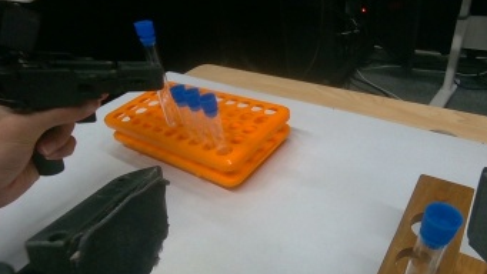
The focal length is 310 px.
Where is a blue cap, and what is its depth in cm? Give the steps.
Pixel: (442, 219)
Edges: (433, 248), (447, 204)
Apparent size = √((447 − 433)² + (248 − 204)²) = 46 px
Physical size ≈ 2.3 cm
Depth = focal length × physical size ÷ apparent size = 310 × 2.3 ÷ 46 = 15.5 cm
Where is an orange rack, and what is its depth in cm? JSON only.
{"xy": [254, 119], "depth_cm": 38.1}
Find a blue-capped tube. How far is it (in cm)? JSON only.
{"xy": [143, 26], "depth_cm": 28.5}
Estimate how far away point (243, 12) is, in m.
1.642
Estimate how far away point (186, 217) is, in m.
0.332
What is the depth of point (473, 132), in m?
0.418
